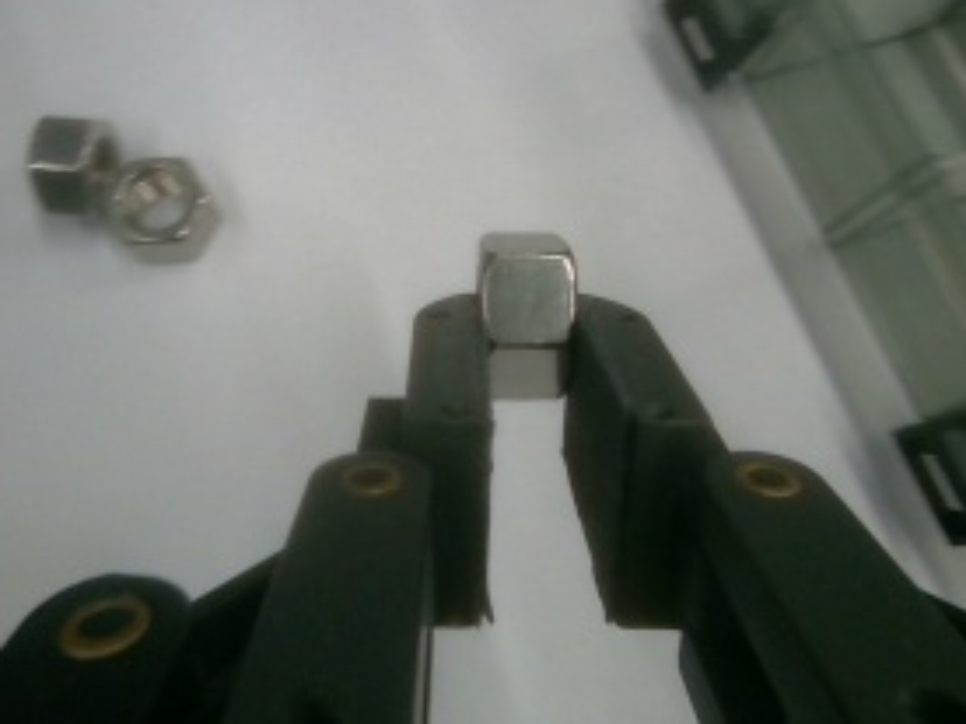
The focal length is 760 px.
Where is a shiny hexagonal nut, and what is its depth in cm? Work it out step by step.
Position in the image: (159, 201)
Edges: (106, 209), (211, 209)
Size in the image = 211 − 106 = 105 px
Real size ≈ 2.2 cm
Distance = focal length × real size / size in the image = 760 × 2.2 / 105 = 15.9 cm
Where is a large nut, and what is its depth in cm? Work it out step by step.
Position in the image: (530, 278)
Edges: (484, 316), (575, 316)
Size in the image = 575 − 484 = 91 px
Real size ≈ 1.1 cm
Distance = focal length × real size / size in the image = 760 × 1.1 / 91 = 9.2 cm
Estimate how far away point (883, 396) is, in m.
0.17
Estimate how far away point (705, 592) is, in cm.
6.9
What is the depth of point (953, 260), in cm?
14.6
